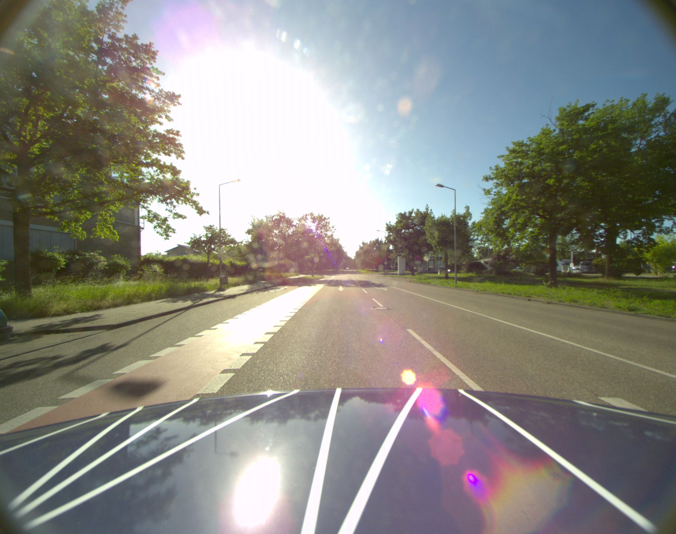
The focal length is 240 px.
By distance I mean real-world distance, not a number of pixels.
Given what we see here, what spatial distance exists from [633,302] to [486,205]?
10100 millimetres

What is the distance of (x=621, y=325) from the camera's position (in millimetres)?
7229

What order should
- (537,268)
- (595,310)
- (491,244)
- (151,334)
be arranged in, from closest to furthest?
1. (151,334)
2. (595,310)
3. (491,244)
4. (537,268)

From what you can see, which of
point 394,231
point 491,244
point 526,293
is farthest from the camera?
point 394,231

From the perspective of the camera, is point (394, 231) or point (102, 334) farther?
point (394, 231)

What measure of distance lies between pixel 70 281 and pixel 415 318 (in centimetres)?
2218

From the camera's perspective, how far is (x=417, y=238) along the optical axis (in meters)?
36.6

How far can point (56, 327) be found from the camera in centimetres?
718

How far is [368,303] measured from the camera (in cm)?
1120

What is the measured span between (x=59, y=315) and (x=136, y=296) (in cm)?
311

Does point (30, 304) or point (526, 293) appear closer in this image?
point (30, 304)

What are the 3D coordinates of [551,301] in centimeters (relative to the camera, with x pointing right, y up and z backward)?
(995, -150, -1112)

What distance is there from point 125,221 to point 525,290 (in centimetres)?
3260

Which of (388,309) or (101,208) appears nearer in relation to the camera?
(388,309)

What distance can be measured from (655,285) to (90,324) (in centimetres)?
2902

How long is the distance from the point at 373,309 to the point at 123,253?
25013 mm

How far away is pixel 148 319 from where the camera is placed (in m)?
8.28

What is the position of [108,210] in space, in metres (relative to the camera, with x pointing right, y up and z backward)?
(-11.79, 3.04, -12.14)

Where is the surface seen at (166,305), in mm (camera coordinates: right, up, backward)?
(-8103, -1695, -11139)

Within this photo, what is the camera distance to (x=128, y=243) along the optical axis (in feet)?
74.2

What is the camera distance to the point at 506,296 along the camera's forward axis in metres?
13.7

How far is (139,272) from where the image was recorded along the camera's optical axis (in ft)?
70.9

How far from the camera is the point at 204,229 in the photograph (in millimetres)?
21263
